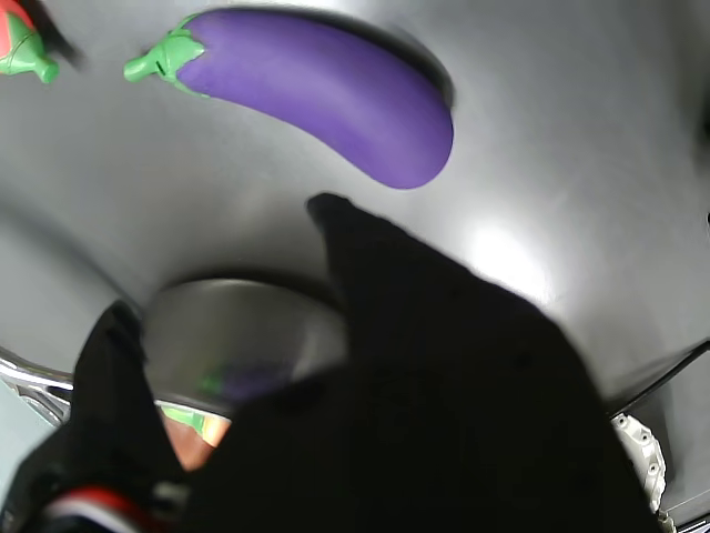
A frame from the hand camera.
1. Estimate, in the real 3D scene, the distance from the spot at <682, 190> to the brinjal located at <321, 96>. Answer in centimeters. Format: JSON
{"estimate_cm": 17.9}
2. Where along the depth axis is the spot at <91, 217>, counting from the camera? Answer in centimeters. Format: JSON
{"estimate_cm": 25.9}
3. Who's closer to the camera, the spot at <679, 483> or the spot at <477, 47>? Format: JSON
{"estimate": "spot at <477, 47>"}
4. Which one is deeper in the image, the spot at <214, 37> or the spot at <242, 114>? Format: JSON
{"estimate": "spot at <242, 114>"}
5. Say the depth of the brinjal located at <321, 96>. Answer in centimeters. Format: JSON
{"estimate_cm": 16.2}
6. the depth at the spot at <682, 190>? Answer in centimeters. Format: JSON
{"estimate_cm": 18.3}
